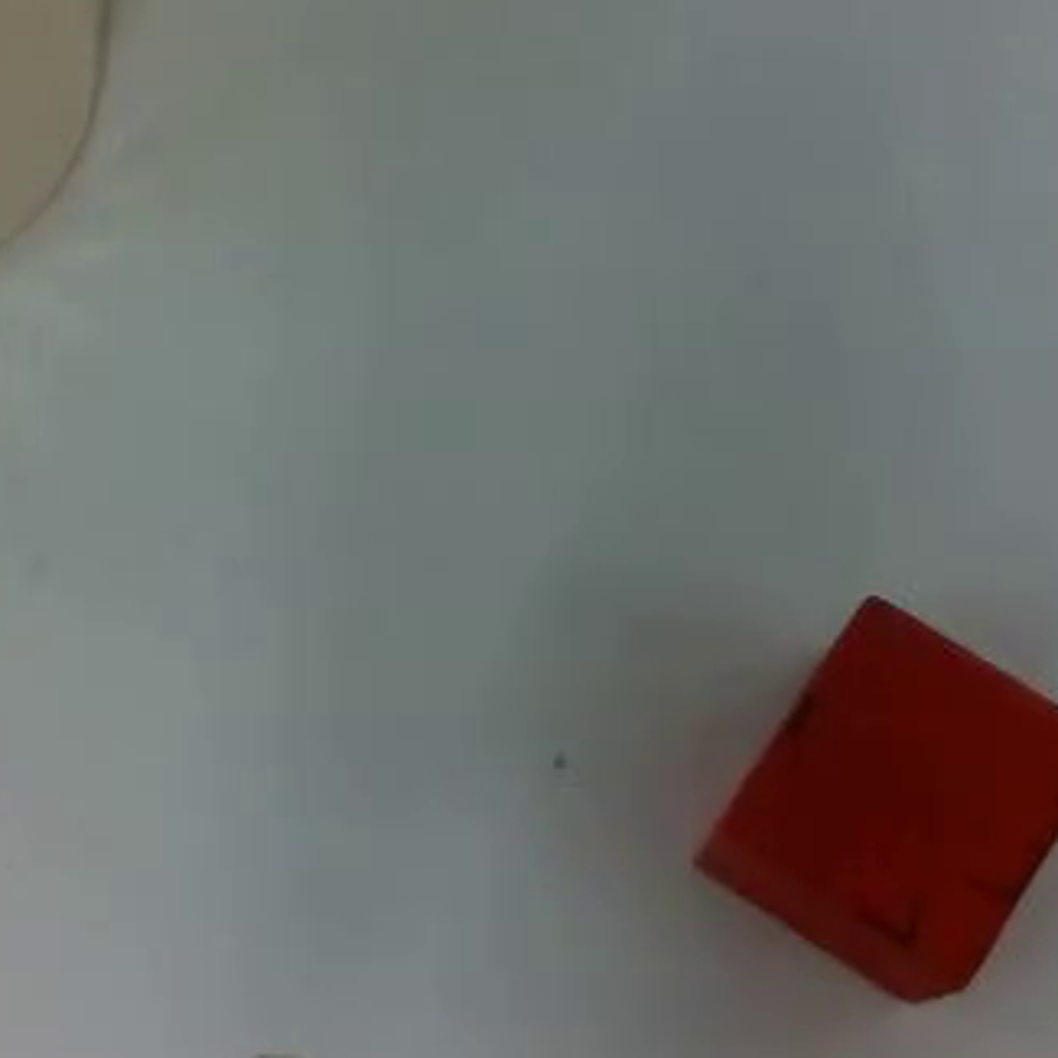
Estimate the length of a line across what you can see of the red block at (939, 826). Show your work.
True size ≈ 4.8 cm
Edges: (780, 729), (1030, 882)
Size in pixels = √((1030 − 780)² + (882 − 729)²) = 293 px
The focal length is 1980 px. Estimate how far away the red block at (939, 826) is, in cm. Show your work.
Distance = focal length × true size ÷ size in pixels = 1980 × 4.8 ÷ 293 = 32.4 cm
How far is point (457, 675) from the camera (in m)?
0.402
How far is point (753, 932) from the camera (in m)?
0.387
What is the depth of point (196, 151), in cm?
43.1
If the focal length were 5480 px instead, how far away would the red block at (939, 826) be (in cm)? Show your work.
Distance = focal length × true size ÷ size in pixels = 5480 × 4.8 ÷ 293 = 89.8 cm
